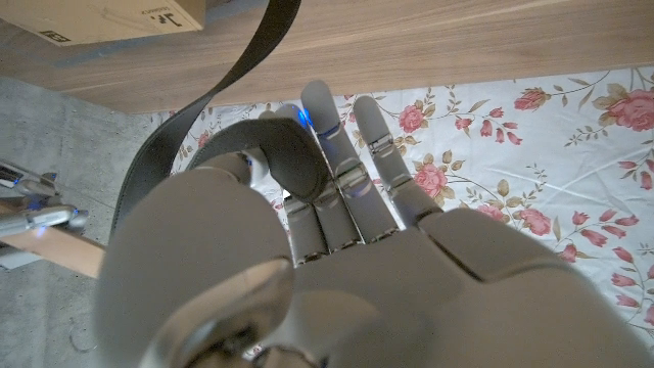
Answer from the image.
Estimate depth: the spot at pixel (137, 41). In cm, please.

36.7 centimeters

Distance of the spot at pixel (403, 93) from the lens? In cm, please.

46.0 centimeters

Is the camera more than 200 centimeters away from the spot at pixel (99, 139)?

No

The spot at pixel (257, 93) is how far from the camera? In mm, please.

530 millimeters

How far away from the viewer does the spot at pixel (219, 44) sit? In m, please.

0.360 meters

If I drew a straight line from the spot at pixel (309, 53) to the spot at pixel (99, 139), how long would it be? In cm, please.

76.2 centimeters

